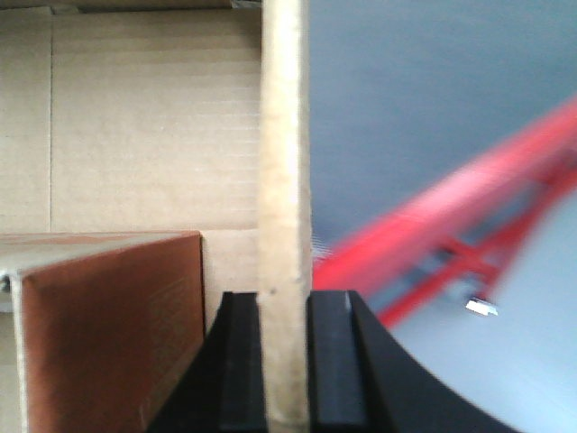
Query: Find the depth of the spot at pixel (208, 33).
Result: Approximately 277 mm.
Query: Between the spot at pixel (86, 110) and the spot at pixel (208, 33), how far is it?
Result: I get 91 mm.
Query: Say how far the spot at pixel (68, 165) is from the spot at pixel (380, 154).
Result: Estimated: 417 mm.
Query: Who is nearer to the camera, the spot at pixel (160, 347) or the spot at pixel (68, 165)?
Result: The spot at pixel (160, 347) is closer to the camera.
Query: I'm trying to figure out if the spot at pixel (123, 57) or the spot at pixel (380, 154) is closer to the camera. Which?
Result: That would be the spot at pixel (123, 57).
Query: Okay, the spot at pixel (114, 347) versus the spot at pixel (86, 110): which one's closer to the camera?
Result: Going with the spot at pixel (114, 347).
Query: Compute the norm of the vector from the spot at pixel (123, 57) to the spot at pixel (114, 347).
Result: Roughly 196 mm.
